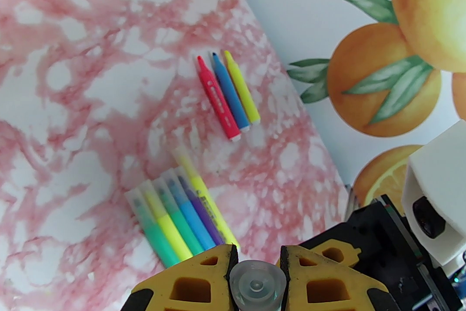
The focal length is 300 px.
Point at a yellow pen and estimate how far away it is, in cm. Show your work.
Position in the image: (233, 68)
Edge pixels: (226, 50), (256, 123)
Size in the image = √((256 − 226)² + (123 − 50)²) = 79 px
Real size ≈ 12.1 cm
Distance from the camera = focal length × real size / size in the image = 300 × 12.1 / 79 = 45.9 cm
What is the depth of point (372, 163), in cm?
68.4
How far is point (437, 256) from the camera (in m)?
0.089
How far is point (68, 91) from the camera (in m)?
0.216
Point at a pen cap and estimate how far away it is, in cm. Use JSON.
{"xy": [135, 198], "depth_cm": 22.8}
